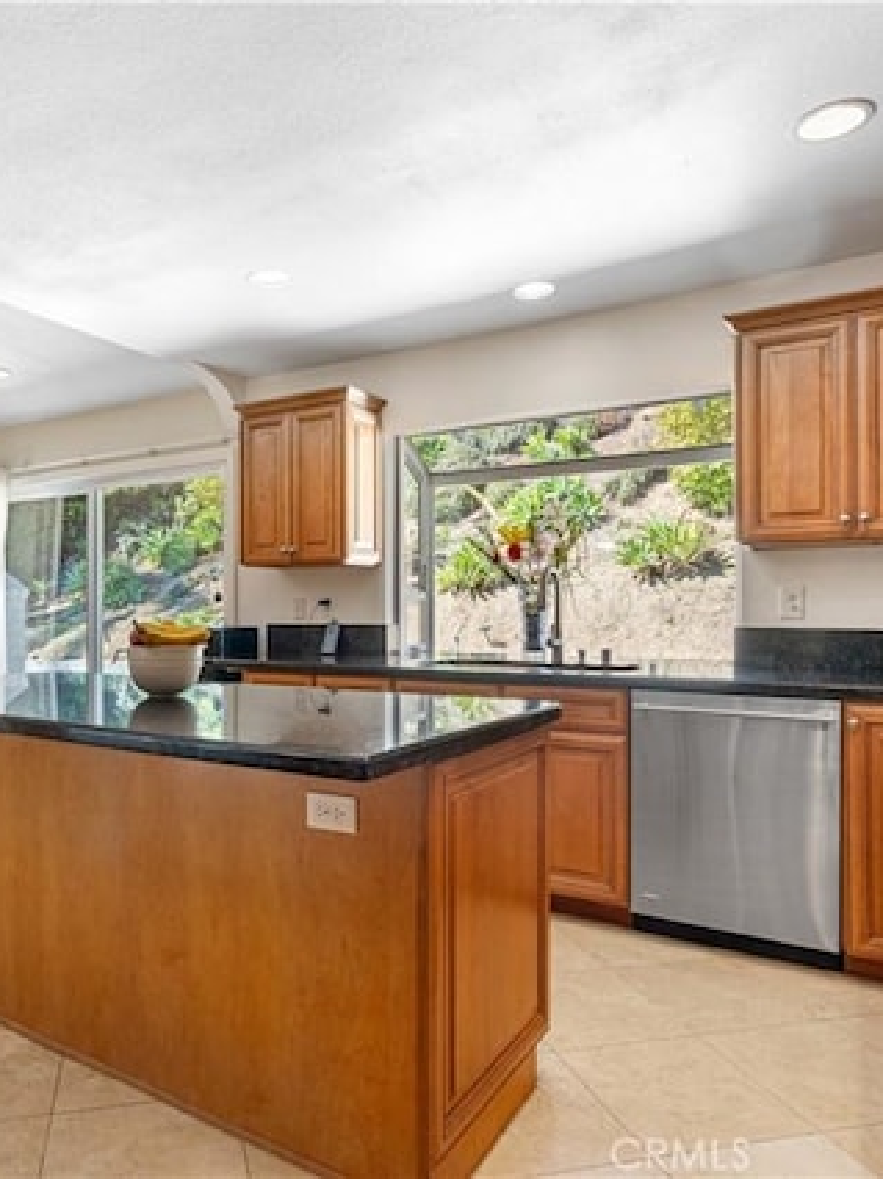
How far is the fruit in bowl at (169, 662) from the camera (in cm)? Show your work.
Edges: (127, 649), (206, 649)
Real size ≈ 22.0 cm
Size in pixels = 206 - 127 = 79 px
Focal length ≈ 870 px
Distance = focal length · real size / size in pixels = 870 · 22.0 / 79 = 242.3 cm
